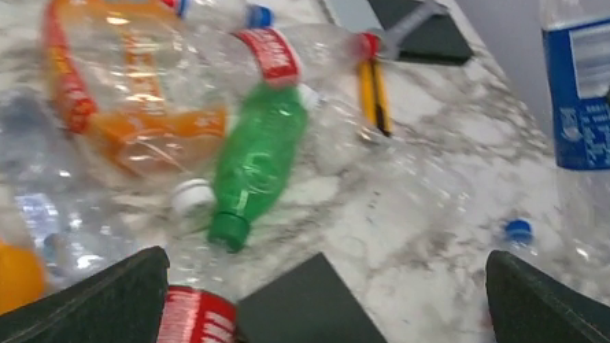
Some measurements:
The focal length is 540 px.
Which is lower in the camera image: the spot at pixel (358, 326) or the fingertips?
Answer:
In the camera image, the spot at pixel (358, 326) appears lower than the fingertips.
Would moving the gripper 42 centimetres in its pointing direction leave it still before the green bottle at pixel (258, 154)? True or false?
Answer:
False.
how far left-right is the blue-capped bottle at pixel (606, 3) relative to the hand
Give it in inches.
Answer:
Something like 5.0 inches right.
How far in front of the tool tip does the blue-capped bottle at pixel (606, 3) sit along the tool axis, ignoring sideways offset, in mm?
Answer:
I'd say 150 millimetres.
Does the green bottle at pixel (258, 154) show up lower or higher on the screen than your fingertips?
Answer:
The green bottle at pixel (258, 154) is higher in the shot.
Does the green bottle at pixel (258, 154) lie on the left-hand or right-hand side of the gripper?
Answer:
Left, no doubt.
